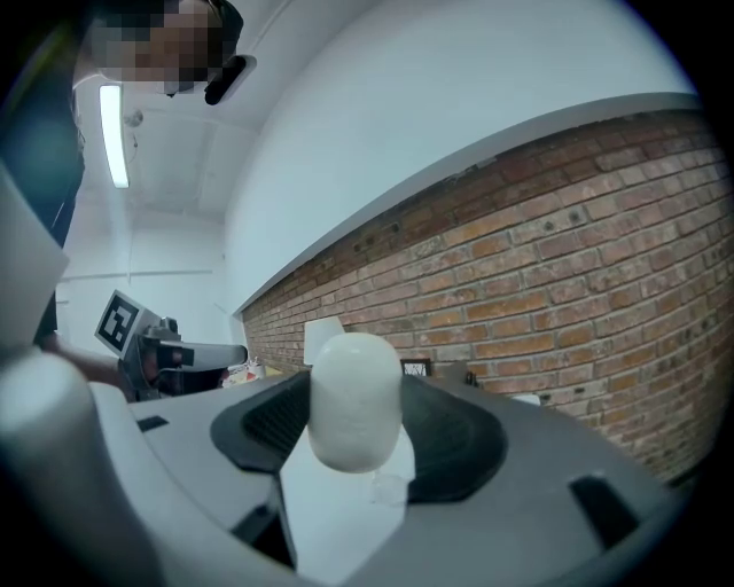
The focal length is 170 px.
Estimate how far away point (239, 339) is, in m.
1.978
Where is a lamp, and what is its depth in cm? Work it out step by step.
Position in the image: (319, 330)
Opposite edges: (304, 349), (335, 316)
Apparent size = sqrt((335 - 304)**2 + (349 - 316)**2) = 45 px
True size ~ 18.3 cm
Depth = focal length * true size / apparent size = 170 * 18.3 / 45 = 69.1 cm
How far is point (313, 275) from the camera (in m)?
0.929
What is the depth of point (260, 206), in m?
1.055
